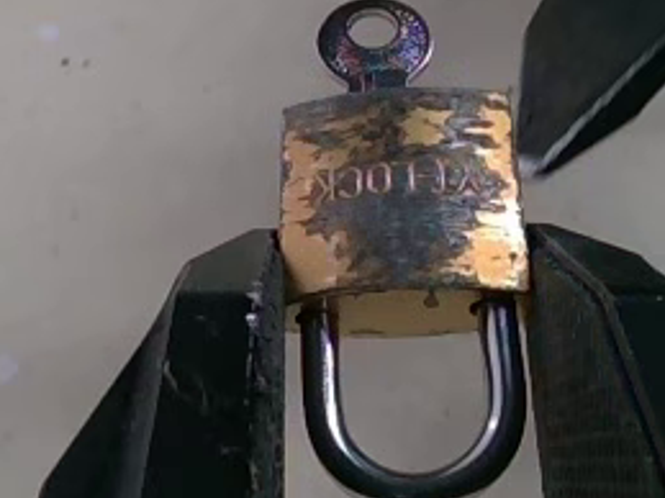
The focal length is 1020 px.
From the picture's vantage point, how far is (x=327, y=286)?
0.308 feet

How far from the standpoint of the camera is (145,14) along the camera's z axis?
0.777 ft

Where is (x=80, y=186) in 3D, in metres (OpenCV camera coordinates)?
(-0.051, -0.013, 0.206)

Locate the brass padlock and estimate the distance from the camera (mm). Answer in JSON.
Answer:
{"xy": [399, 209], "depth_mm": 96}

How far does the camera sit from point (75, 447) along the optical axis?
7.0 centimetres

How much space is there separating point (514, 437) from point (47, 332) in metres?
0.114

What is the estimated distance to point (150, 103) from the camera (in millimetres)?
219

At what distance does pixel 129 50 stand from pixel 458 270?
156 millimetres

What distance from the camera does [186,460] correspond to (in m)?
0.066

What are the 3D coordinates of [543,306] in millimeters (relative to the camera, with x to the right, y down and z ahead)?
(19, 5, 93)

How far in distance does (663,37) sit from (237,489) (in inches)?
3.72

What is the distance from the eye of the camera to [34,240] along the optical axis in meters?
0.197

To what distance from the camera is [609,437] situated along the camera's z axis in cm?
7.3

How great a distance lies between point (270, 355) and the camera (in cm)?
8.0

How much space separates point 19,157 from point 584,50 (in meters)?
0.123

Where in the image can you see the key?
[373,42]
